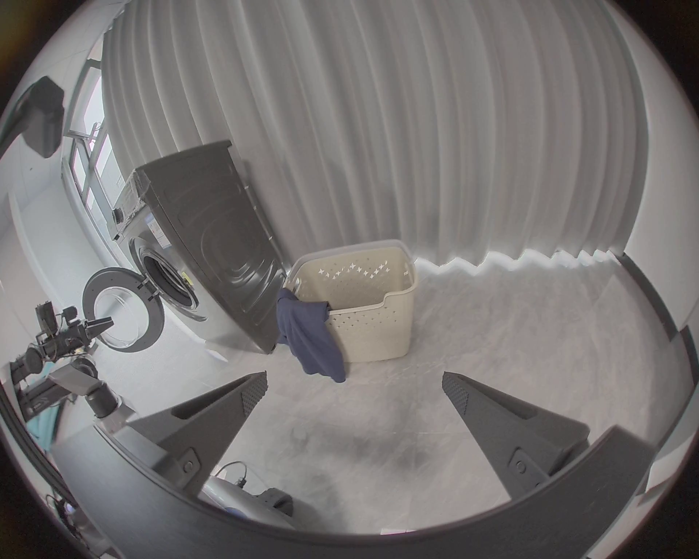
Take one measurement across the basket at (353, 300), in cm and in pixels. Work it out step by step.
Physical size ≈ 41.1 cm
Edges: (344, 247), (365, 361)
Size in the image = √((365 − 344)² + (361 − 247)²) = 116 px
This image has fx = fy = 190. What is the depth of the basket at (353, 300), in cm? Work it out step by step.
Distance = focal length × physical size ÷ size in the image = 190 × 41.1 ÷ 116 = 67.3 cm
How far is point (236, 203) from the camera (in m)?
0.627
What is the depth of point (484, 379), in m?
0.501
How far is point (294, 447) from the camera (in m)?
0.477
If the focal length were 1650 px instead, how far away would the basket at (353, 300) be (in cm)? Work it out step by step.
Distance = focal length × physical size ÷ size in the image = 1650 × 41.1 ÷ 116 = 584.6 cm
